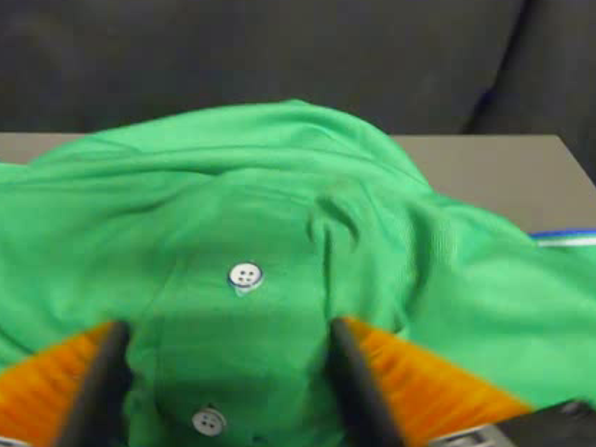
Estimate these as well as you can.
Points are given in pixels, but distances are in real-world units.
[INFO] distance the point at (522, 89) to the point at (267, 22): 20.0 inches.
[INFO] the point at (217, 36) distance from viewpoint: 25.5 inches.
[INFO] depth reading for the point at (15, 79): 23.3 inches.
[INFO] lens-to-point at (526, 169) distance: 10.1 inches.
